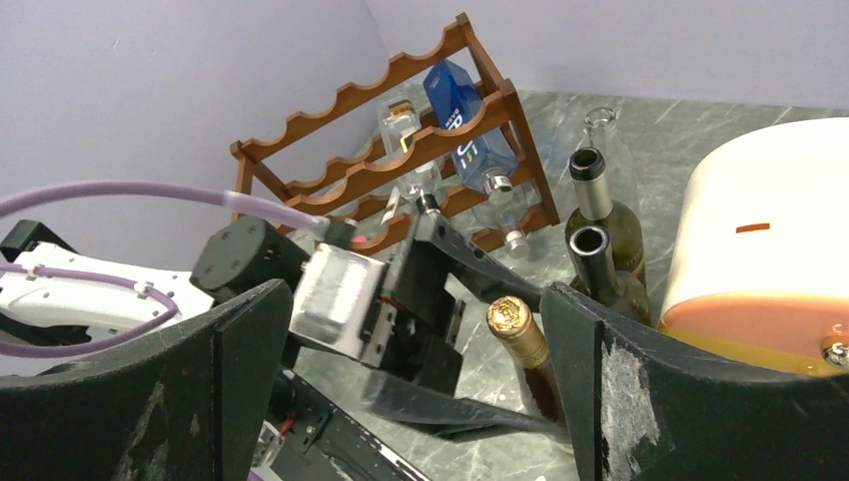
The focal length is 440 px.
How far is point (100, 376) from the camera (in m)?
0.068
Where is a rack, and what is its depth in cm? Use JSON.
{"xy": [366, 174], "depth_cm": 54.7}
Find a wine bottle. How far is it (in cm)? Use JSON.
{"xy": [511, 323], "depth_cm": 27.3}
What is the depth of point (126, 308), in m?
0.354
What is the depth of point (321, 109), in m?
0.964
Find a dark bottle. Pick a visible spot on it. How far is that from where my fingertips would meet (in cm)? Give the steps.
Where the fingertips would meet: at (415, 293), depth ≈ 14.9 cm
Dark bottle: at (600, 210), depth ≈ 39.7 cm
Ahead = object depth - fingertip depth = 39.7 - 14.9 = 24.8 cm
Right of the fingertips ≈ 15.9 cm
Down from the fingertips ≈ -4.4 cm
Straight-line distance = √(ahead² + right² + down²) = √(24.8² + 15.9² + (-4.4)²) = 29.8 cm
